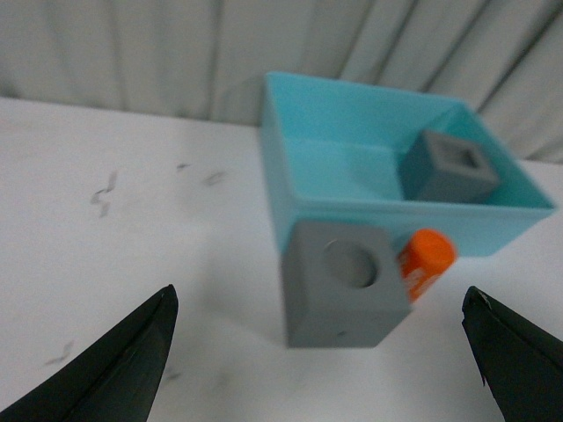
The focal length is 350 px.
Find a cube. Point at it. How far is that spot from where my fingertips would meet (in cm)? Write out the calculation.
Where the fingertips would meet: pixel (312, 290), depth: about 10.2 cm
Cube: pixel (345, 292), depth: about 28.4 cm
Ahead = object depth - fingertip depth = 28.4 - 10.2 = 18.2 cm
Right of the fingertips: about 4.3 cm
Down from the fingertips: about 4.0 cm
Total distance = sqrt(ahead^2 + right^2 + down^2) = sqrt(18.2^2 + 4.3^2 + 4.0^2) = 19.1 cm
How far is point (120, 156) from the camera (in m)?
0.447
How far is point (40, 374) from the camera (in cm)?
27.3
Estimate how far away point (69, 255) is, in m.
0.344
